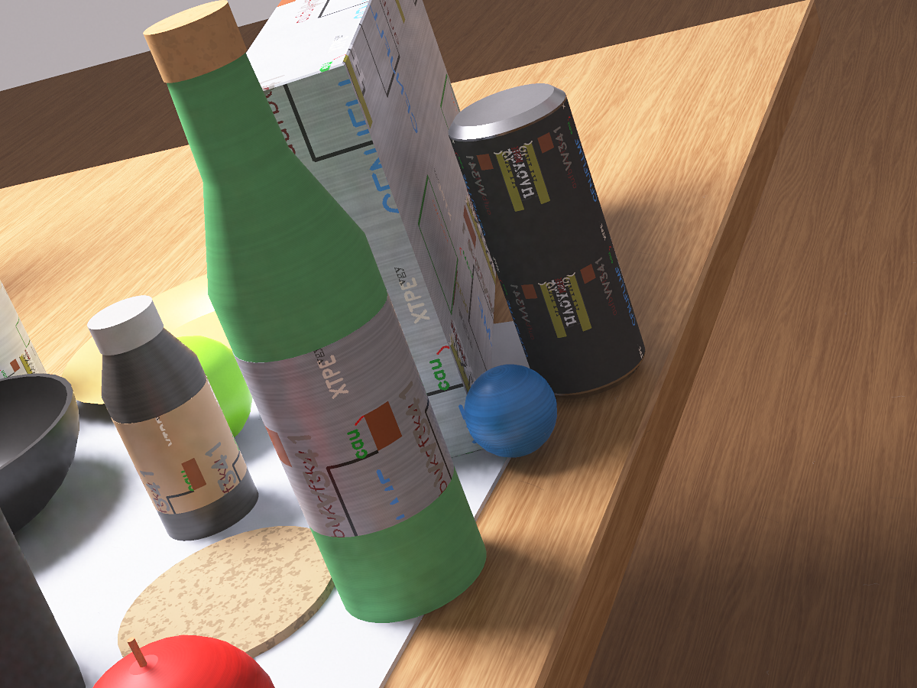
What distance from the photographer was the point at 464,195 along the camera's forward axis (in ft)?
2.665

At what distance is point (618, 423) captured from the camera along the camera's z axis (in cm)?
65.2

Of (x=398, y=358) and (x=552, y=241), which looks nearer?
(x=398, y=358)

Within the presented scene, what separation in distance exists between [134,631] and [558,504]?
7.12 inches

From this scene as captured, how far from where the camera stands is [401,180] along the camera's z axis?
64.5cm

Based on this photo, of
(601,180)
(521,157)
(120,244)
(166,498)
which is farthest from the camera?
(120,244)

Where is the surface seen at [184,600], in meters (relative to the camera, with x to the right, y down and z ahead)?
(-0.114, 0.106, 0.627)

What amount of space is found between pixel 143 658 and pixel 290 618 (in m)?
0.116

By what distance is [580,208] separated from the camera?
64.5 cm

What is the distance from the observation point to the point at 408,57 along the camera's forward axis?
755mm

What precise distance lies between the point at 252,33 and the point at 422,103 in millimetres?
4903

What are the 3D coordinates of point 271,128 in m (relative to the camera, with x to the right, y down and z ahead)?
(-0.063, -0.073, 0.513)

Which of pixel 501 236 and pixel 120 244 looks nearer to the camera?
pixel 501 236

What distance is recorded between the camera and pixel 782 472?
5.861 feet

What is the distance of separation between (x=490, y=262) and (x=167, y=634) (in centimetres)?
31.0

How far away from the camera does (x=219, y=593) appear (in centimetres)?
62.2

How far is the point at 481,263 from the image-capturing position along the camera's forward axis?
803 mm
